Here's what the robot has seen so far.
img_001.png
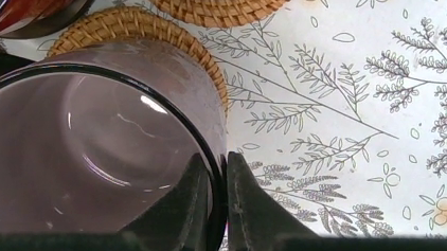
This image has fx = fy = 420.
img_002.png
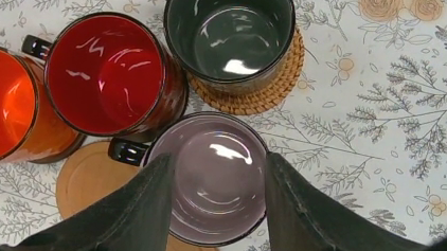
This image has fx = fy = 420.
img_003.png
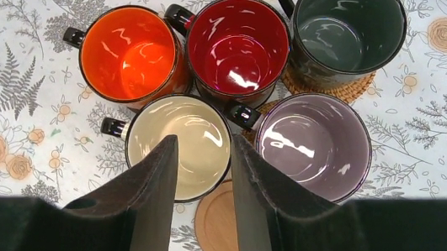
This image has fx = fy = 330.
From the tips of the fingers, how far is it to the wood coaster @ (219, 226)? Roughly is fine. About 22 centimeters
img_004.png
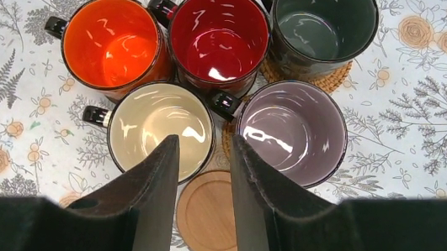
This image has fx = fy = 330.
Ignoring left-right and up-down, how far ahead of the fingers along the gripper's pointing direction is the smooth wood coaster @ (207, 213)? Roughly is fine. About 5 centimeters
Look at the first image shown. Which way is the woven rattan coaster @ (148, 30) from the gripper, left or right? Left
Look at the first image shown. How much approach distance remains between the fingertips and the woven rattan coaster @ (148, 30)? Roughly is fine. About 8 centimeters
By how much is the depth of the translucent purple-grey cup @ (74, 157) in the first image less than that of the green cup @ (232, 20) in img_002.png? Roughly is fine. 19 centimeters
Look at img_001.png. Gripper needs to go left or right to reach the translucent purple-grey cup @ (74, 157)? Left
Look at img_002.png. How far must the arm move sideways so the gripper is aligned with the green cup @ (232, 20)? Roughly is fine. Right by 1 centimeter
